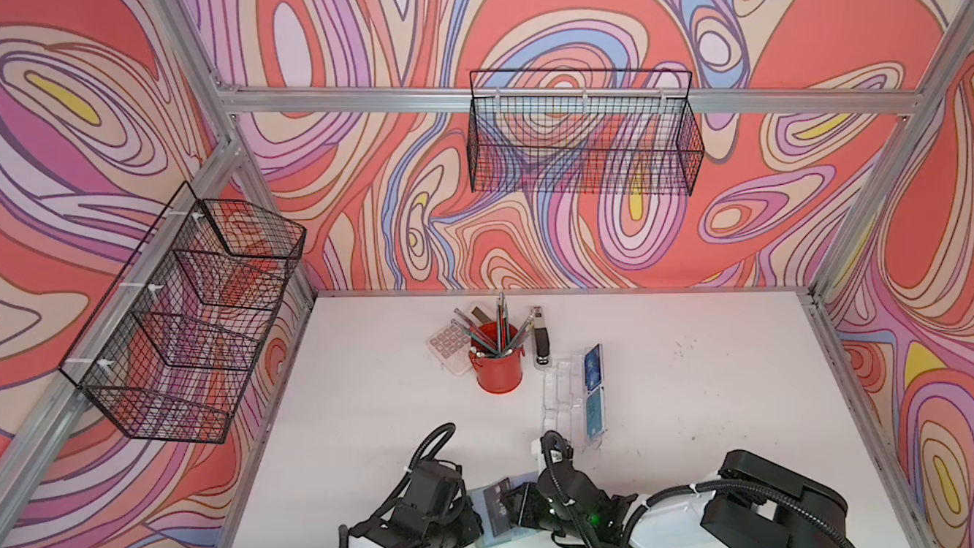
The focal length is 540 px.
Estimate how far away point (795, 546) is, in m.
0.495
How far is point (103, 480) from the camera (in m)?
0.687
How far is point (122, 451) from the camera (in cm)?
71.9
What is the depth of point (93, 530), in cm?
66.7
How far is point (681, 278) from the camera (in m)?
1.275
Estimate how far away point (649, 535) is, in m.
0.646
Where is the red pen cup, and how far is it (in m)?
(497, 351), 1.042 m
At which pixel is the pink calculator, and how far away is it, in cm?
(451, 343), 112.4 cm
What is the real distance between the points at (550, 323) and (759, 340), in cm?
45.7
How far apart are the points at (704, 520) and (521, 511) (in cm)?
33.7
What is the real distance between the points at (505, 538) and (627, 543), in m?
0.276
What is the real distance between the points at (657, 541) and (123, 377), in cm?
69.6
